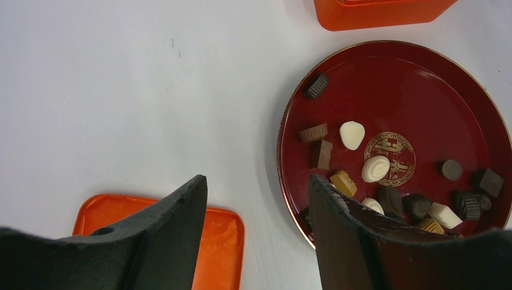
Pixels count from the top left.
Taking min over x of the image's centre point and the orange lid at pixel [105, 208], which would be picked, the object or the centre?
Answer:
The object
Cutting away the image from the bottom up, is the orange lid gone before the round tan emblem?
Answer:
Yes
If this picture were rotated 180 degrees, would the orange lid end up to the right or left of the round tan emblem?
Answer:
Right
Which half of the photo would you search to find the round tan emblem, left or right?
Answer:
Right
